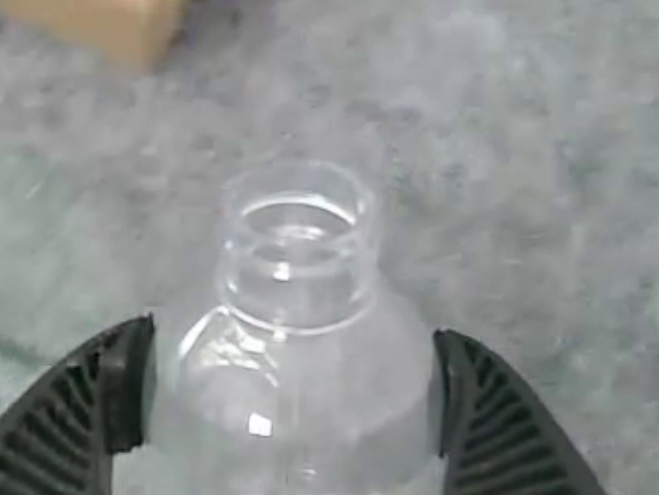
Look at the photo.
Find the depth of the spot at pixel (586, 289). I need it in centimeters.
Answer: Approximately 23.9 centimeters.
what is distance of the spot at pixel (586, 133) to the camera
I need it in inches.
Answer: Approximately 9.7 inches.
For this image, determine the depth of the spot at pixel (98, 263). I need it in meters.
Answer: Approximately 0.215 meters.
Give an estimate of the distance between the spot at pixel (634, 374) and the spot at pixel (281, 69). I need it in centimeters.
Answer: Approximately 13.0 centimeters.
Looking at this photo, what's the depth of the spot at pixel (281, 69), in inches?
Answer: Approximately 9.1 inches.
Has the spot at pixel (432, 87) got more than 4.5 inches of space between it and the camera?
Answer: Yes.
